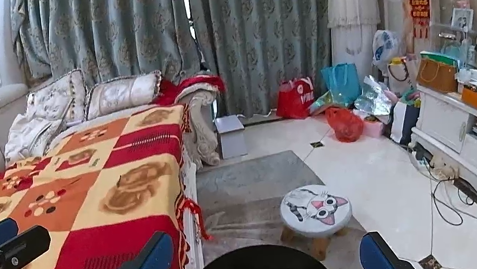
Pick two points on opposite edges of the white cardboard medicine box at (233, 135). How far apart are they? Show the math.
Actual size ~ 16.3 cm
Endpoints: (219, 139), (243, 133)
Apparent size = sqrt((243 - 219)**2 + (139 - 133)**2) = 25 px
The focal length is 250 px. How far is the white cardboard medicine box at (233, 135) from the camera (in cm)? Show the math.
Distance from the camera = focal length * actual size / apparent size = 250 * 16.3 / 25 = 163.0 cm
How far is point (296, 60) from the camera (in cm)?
218.7
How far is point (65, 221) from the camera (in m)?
0.406
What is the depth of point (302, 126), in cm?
199.8
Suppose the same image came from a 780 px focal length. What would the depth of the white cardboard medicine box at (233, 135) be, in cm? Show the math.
Distance from the camera = focal length * actual size / apparent size = 780 * 16.3 / 25 = 508.6 cm
